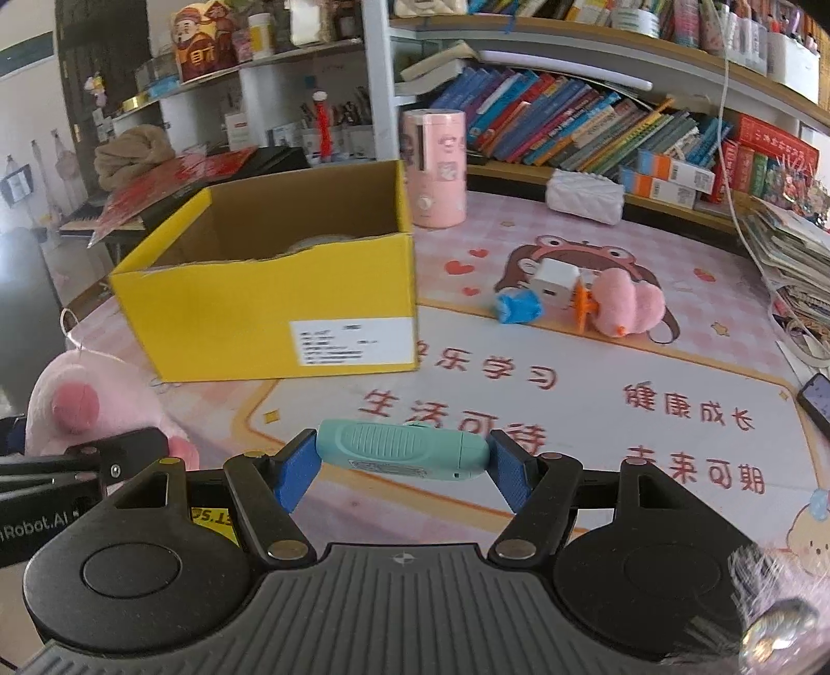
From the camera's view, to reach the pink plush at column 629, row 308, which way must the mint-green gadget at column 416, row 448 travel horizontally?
right
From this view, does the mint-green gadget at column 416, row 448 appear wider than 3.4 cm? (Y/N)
N
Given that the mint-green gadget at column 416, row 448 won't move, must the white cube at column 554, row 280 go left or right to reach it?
left
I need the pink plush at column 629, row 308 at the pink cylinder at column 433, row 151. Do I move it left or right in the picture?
left
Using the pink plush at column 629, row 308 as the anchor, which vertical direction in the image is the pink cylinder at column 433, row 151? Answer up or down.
up
